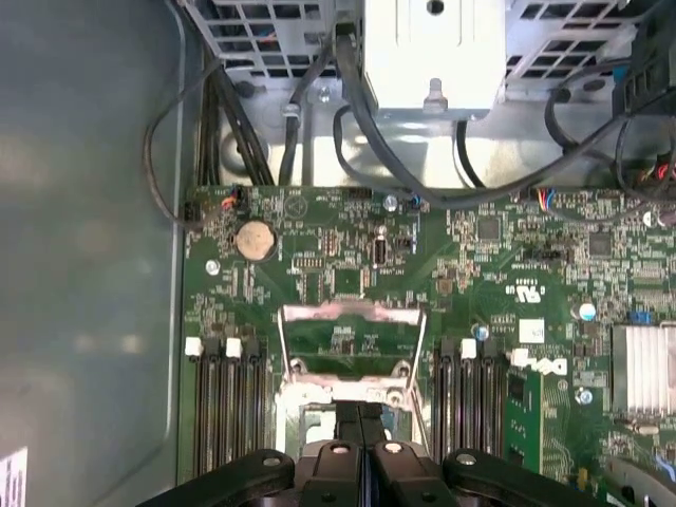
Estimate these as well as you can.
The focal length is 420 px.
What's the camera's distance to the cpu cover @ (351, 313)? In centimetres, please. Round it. I'd estimate 22 centimetres.
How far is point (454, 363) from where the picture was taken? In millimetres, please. 213 millimetres from the camera.
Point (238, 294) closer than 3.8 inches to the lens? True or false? false
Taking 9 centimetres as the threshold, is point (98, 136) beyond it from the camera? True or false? true
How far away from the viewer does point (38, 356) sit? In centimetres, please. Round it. 12 centimetres.
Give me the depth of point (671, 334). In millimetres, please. It's roughly 207 millimetres from the lens.
